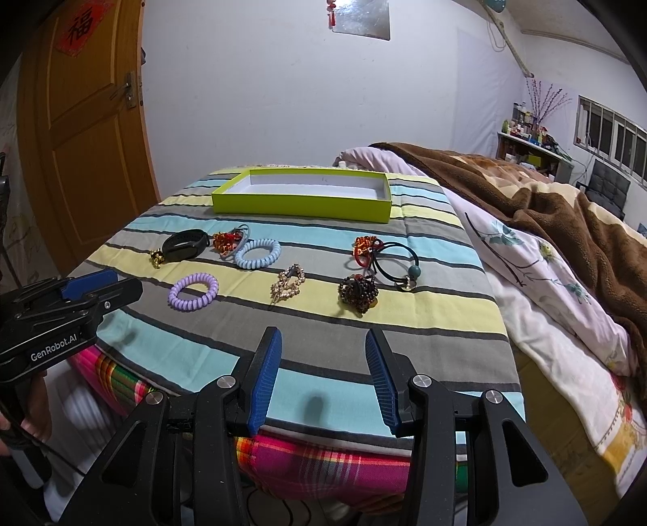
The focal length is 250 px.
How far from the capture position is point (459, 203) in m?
0.50

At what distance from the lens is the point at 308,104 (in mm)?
1212

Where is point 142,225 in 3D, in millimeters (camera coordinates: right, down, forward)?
(-323, -82, 359)

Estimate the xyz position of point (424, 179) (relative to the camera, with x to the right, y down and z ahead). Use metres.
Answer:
(0.237, -0.212, 0.513)

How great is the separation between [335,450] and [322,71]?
1602 millimetres

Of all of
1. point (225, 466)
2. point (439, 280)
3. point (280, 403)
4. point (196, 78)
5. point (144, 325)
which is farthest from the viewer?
point (196, 78)

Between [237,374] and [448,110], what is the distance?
6.905ft

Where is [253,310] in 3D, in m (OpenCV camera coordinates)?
(-0.060, 0.034, 0.211)

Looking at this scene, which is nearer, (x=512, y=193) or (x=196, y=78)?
(x=512, y=193)

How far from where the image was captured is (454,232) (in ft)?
1.04

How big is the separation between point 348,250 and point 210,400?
0.790ft

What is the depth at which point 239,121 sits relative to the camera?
1165mm

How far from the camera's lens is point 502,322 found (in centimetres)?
19.0

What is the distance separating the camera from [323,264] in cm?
26.5

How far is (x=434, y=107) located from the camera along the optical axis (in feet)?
4.58

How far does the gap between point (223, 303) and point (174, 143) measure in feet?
4.58

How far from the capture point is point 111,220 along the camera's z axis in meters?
0.94

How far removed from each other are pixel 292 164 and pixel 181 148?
2.255 feet

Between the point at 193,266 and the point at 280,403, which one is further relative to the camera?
the point at 193,266

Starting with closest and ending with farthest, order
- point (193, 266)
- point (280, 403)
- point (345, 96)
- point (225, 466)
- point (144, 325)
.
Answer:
point (225, 466)
point (280, 403)
point (144, 325)
point (193, 266)
point (345, 96)

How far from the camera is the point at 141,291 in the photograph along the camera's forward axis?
0.15 meters

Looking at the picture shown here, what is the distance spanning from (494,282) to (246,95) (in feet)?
4.67

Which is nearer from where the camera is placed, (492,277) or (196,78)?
(492,277)
